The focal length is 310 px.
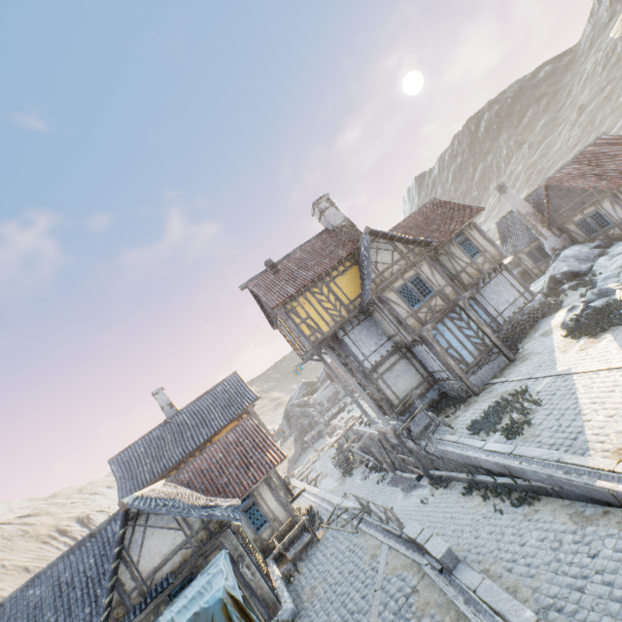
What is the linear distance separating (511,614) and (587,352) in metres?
9.78

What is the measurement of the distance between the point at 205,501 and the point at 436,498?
10484 mm

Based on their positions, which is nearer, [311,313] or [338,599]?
[338,599]

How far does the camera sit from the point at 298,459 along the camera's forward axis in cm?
5091

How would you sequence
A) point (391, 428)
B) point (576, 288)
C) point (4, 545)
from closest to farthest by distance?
1. point (391, 428)
2. point (576, 288)
3. point (4, 545)

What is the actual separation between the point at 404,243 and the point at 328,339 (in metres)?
6.91

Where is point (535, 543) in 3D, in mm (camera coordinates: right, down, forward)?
(5474, 5663, 7566)

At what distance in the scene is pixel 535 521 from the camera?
26.9 ft

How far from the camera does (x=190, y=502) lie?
12.7m

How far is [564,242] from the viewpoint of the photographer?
2256 cm

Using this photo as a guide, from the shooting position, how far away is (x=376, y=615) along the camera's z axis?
791 centimetres

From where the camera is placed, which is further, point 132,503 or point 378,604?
point 132,503

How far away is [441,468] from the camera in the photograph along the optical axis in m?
15.3

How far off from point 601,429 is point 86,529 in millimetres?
82668

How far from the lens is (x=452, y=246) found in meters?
18.7

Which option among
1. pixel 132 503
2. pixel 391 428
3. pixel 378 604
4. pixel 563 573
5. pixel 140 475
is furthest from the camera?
pixel 140 475

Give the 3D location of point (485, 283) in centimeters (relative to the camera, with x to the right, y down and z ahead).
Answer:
(1049, -167, 1870)

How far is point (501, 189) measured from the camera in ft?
79.0

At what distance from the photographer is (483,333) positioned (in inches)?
632

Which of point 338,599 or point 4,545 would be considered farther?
point 4,545

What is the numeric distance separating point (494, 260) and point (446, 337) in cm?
625

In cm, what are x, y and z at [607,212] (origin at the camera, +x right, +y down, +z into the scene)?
(1899, -631, 1989)

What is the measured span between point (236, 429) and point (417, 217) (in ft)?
58.5
